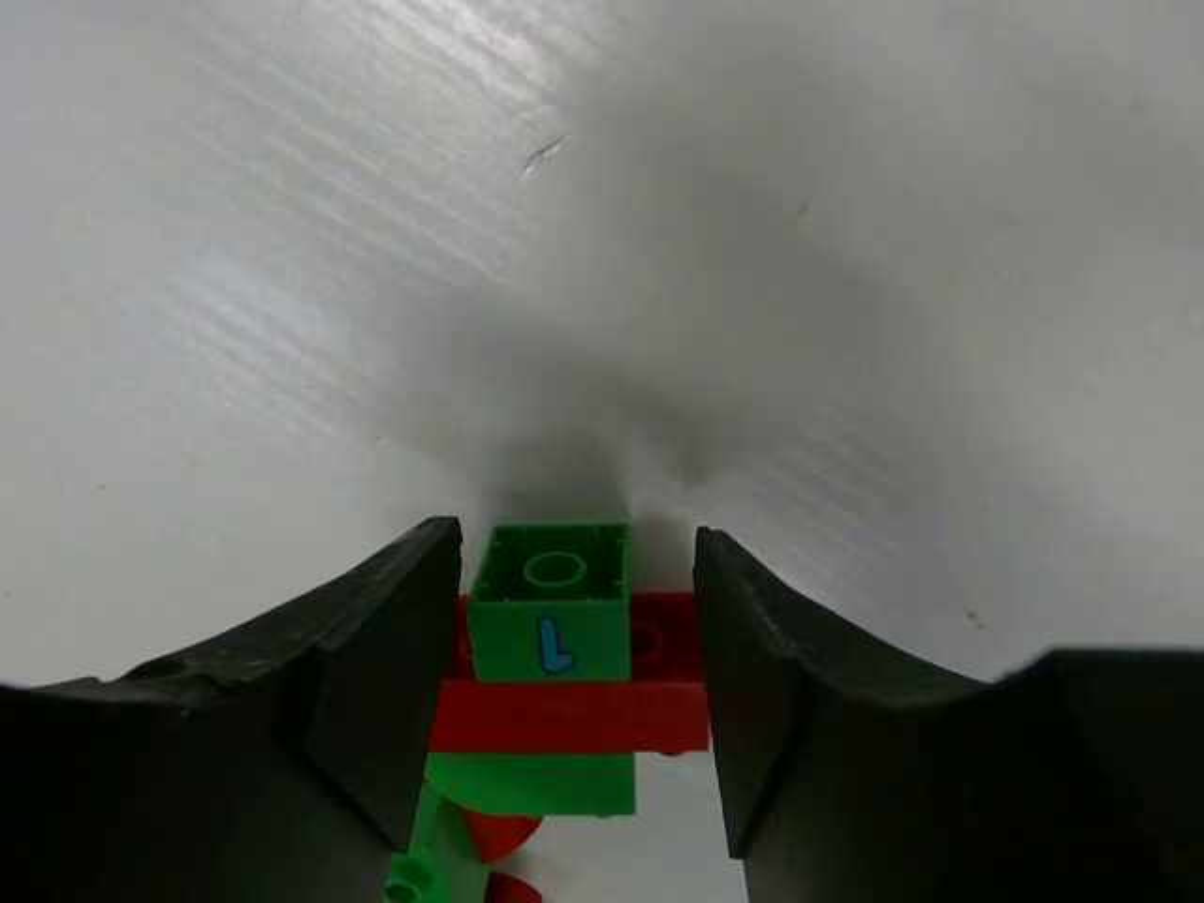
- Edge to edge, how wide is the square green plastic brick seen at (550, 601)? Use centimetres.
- About 3.0 cm
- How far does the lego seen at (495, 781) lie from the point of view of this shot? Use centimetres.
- About 15.7 cm
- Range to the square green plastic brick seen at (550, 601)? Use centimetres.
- About 13.9 cm
